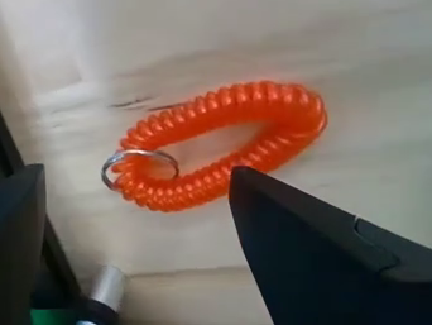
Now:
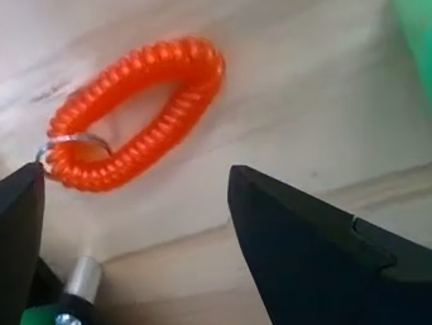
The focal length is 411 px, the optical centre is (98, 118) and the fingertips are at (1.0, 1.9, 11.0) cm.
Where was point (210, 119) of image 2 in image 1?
[293, 165]
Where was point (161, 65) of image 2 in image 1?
[264, 105]
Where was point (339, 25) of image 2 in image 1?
out of view
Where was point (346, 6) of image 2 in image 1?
out of view
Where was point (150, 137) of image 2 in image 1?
[228, 169]
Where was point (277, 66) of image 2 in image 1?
[375, 131]
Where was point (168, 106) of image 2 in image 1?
[254, 145]
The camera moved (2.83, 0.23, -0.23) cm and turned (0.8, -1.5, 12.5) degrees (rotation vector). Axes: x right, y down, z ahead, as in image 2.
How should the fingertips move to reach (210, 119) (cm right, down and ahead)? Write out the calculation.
In image 1: (293, 165)
Lens distortion: small
Corrected for the turn = (293, 165) rotated by (-0.8, 1.5, -12.5) degrees = (313, 126)
Shift in x = 313 - 210 = 103 px
Pixels from centre = 313 - 98 = 215 px
Depth = (focal length · move right - pixels from centre · move ahead) / shift = (411 · 2.83 - 215 · (-0.23)) / 103 = (1163.13 - (-49.45)) / 103 = 1212.58 / 103 = 11.8 cm
Right of the camera = (x - centre x) · depth / focal length = (210 - 98) · 11.8 / 411 = 3.2 cm
Down from the camera = (y - centre y) · depth / focal length = (119 - 118) · 11.8 / 411 = 0.0 cm
Offset = (right, down, depth) - fingertips = (3.2, 0.0, 11.8) - (1.0, 1.9, 11.0) = (2.2, -1.9, 0.8) cm
Is that point where the fingertips would close? maybe
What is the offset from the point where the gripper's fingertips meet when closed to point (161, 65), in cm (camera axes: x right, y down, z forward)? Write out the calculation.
In image 1: (264, 105)
Lens distortion: small
Corrected for the turn = (264, 105) rotated by (-0.8, 1.5, -12.5) degrees = (270, 73)
Shift in x = 270 - 161 = 109 px
Pixels from centre = 270 - 98 = 172 px
Depth = (focal length · move right - pixels from centre · move ahead) / shift = (411 · 2.83 - 172 · (-0.23)) / 109 = (1163.13 - (-39.56)) / 109 = 1202.69 / 109 = 11.0 cm
Right of the camera = (x - centre x) · depth / focal length = (161 - 98) · 11.0 / 411 = 1.7 cm
Down from the camera = (y - centre y) · depth / focal length = (65 - 118) · 11.0 / 411 = -1.4 cm
Offset = (right, down, depth) - fingertips = (1.7, -1.4, 11.0) - (1.0, 1.9, 11.0) = (0.7, -3.3, 0.0) cm
Is that point where the fingertips would close? no
